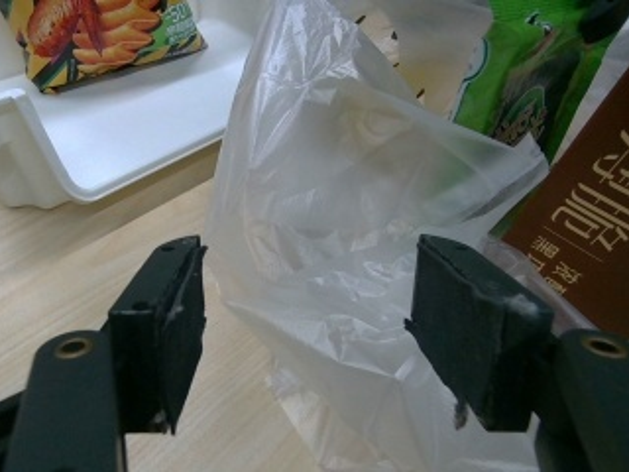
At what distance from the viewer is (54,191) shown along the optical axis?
0.222 metres

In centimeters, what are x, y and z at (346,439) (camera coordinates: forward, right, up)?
(18.1, 1.3, -8.6)

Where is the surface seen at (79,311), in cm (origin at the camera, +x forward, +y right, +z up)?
(20.2, -11.7, -3.8)

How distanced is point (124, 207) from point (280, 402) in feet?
0.490

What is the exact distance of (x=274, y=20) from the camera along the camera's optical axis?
0.141 m

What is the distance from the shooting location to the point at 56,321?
19.6 cm

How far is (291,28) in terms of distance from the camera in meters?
0.137

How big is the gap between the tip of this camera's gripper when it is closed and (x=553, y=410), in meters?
0.063

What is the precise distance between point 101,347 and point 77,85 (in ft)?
1.108

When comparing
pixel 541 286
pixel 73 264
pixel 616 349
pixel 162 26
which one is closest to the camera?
pixel 616 349

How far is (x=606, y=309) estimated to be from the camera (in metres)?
0.161

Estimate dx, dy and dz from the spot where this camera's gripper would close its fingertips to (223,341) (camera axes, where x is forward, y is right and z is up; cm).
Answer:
(9.0, -4.4, -4.4)

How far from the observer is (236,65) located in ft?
1.243

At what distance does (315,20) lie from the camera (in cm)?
13.7

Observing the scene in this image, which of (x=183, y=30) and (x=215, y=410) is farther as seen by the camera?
(x=183, y=30)

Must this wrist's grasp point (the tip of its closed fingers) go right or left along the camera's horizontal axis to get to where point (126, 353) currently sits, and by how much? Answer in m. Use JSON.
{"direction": "left", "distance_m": 0.030}

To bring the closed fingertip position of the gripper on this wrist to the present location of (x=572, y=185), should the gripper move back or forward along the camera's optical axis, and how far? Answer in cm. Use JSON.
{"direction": "forward", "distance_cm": 3.3}

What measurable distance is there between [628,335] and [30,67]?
381 millimetres

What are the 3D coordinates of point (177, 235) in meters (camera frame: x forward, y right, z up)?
(0.243, -0.080, 0.001)

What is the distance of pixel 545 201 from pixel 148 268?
136 mm

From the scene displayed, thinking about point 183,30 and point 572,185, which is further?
point 183,30

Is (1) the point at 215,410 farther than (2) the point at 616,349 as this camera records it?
Yes

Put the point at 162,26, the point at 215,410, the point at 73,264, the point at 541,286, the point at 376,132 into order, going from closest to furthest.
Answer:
the point at 376,132
the point at 541,286
the point at 215,410
the point at 73,264
the point at 162,26

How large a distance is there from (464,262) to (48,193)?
0.739 feet

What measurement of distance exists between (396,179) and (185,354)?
0.083 m

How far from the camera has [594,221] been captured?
14.8 centimetres

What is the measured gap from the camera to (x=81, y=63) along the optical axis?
303 mm
